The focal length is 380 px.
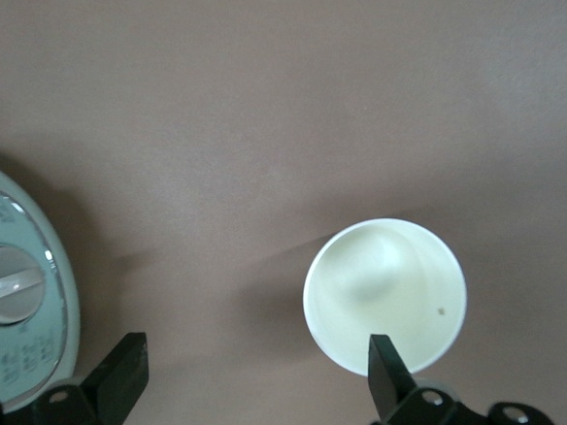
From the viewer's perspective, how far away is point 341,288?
0.258 metres

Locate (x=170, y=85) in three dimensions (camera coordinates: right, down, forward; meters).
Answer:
(-0.080, -0.090, 0.265)

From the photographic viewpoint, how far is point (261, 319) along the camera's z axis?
26.6 cm

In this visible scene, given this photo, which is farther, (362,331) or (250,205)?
(250,205)

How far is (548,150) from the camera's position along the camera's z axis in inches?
9.84

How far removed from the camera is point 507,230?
0.253 metres

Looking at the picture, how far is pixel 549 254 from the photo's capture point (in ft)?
0.827

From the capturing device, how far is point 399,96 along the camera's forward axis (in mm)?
255

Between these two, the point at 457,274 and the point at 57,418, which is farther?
the point at 457,274

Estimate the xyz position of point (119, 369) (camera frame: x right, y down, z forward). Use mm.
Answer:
(-55, 53, 126)

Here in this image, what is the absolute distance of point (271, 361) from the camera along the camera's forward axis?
10.51 inches

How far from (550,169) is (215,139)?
228 millimetres

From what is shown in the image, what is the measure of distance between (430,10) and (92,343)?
1.100ft

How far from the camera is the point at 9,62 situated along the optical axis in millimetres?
272

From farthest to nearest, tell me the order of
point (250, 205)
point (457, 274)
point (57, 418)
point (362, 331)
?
point (250, 205) > point (362, 331) > point (457, 274) > point (57, 418)

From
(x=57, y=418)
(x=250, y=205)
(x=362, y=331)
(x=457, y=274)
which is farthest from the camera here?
(x=250, y=205)

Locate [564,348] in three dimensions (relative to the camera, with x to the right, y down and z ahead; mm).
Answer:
(190, 92, 254)

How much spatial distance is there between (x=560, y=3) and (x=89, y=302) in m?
0.383

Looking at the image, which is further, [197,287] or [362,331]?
[197,287]

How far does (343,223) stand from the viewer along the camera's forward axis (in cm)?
26.0

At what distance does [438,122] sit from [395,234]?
0.082 m

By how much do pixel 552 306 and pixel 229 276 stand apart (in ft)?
0.727

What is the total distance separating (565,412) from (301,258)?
20.7cm
